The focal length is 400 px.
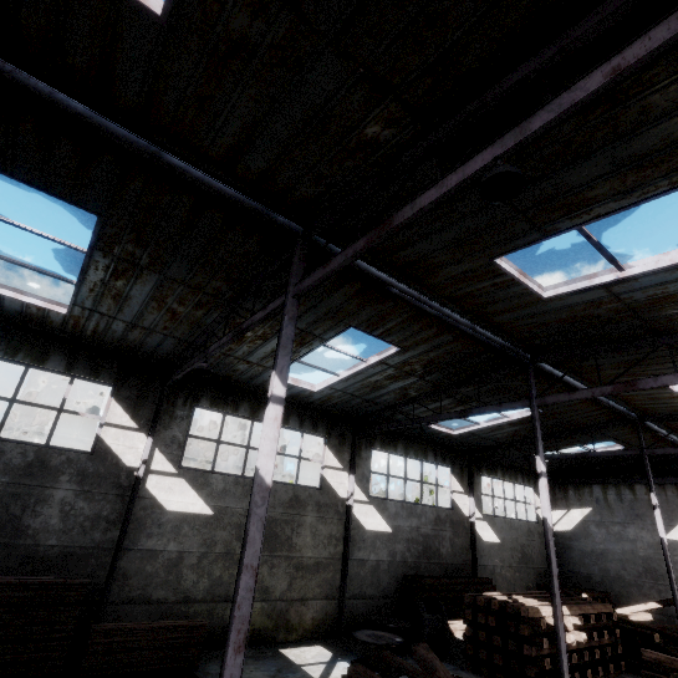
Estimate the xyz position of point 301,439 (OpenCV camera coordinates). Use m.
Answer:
(-1.46, 3.97, 15.59)

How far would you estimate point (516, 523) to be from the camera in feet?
73.8

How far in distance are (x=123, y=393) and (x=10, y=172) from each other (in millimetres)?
7177

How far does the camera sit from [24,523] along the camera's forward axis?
9.97 m

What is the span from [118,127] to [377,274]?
17.0 feet

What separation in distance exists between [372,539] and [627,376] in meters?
11.0

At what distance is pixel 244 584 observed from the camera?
5.16 meters

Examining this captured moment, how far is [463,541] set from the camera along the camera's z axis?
63.8ft

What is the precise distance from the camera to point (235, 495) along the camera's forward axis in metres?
13.4

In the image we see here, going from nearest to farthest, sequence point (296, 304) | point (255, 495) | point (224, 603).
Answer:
point (255, 495) < point (296, 304) < point (224, 603)

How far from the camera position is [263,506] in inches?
221

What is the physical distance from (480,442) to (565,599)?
7117mm

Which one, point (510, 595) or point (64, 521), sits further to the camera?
point (510, 595)

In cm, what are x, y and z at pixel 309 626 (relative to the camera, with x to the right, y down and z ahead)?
(-102, 988, 1364)

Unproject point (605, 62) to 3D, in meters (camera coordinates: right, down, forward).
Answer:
(2.24, -2.32, 3.36)

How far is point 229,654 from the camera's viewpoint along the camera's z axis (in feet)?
15.9

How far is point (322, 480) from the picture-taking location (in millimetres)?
15600

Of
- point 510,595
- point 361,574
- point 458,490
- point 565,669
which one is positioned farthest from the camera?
point 458,490

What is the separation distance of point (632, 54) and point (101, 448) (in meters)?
13.5

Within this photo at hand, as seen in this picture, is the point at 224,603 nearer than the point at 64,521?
No

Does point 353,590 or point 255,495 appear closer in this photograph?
point 255,495

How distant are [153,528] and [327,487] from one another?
21.0 ft

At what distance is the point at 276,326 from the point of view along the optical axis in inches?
425
